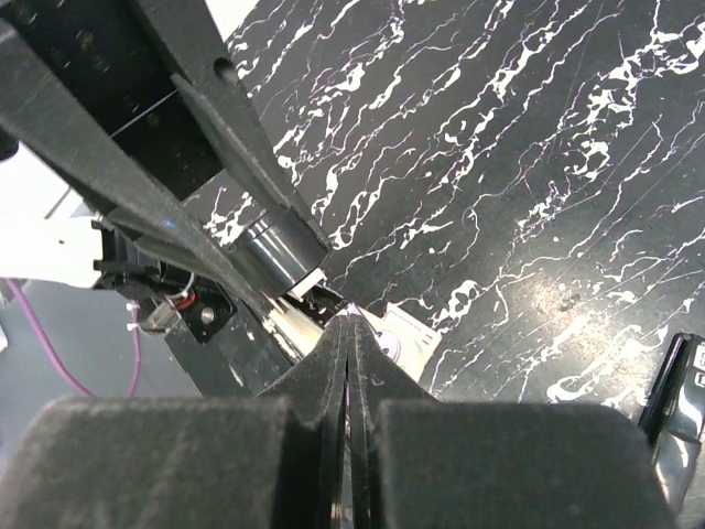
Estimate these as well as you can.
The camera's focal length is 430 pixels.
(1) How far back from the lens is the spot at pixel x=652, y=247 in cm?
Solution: 40.1
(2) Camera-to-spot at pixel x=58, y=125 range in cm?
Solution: 13.4
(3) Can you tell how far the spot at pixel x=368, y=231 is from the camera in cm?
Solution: 51.2
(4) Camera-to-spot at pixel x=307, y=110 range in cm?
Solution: 58.0
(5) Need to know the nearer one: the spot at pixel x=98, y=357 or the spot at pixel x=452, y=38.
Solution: spot at pixel x=452, y=38
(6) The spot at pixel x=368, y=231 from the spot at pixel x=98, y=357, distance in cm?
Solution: 45.5
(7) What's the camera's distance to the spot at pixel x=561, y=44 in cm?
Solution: 46.9
